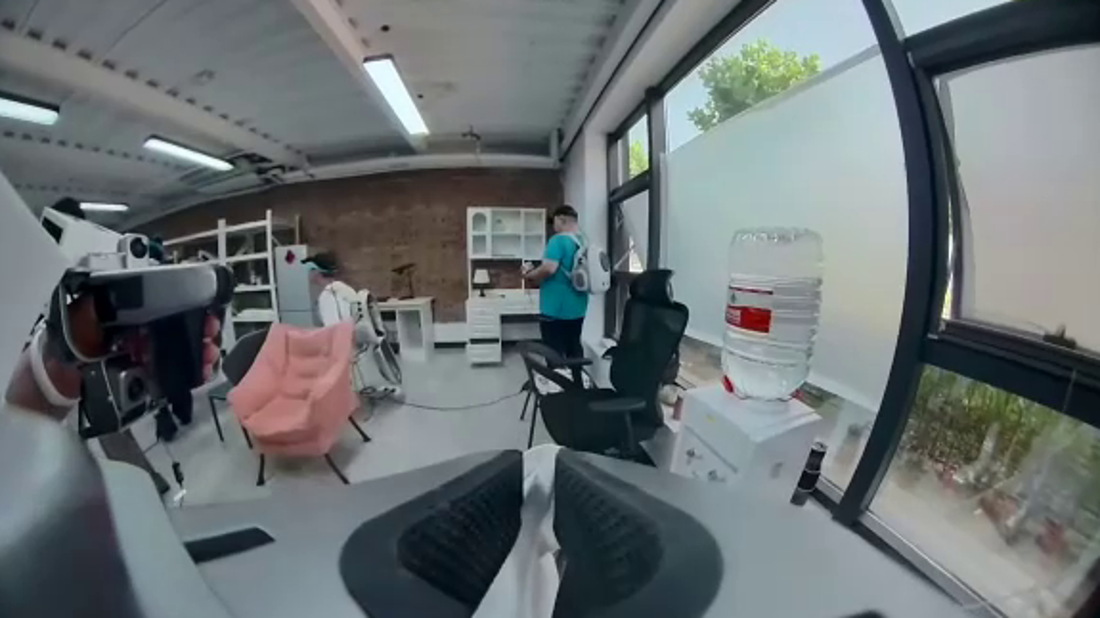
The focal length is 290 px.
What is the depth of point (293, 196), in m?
3.578
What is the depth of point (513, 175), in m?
3.966
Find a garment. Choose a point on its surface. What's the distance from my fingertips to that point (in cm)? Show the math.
Where the fingertips would meet: pixel (518, 443), depth ~ 10.7 cm
Garment: pixel (559, 299), depth ~ 254.9 cm
Ahead = object depth - fingertip depth = 254.9 - 10.7 = 244.2 cm
Right of the fingertips ~ 21.2 cm
Down from the fingertips ~ -12.2 cm
Distance = sqrt(ahead**2 + right**2 + down**2) = sqrt(244.2**2 + 21.2**2 + (-12.2)**2) = 245.4 cm
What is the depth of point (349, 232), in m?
3.810
